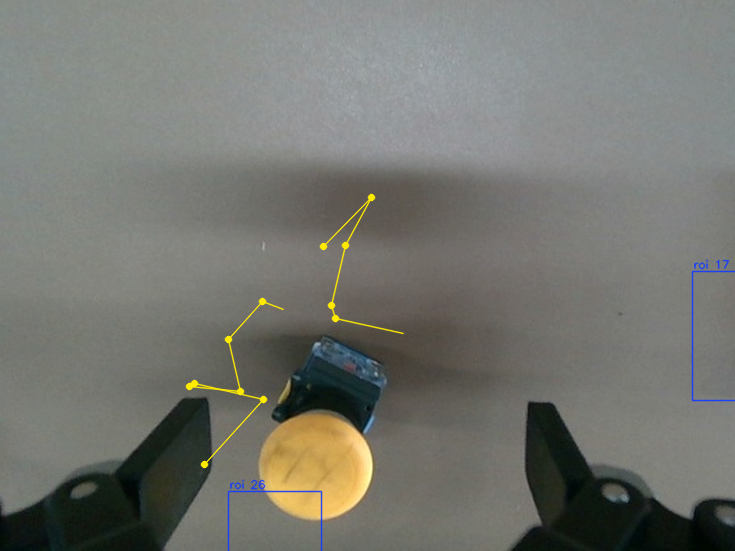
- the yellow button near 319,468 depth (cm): 18.1
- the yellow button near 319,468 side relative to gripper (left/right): left
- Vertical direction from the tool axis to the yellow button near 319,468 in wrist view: down
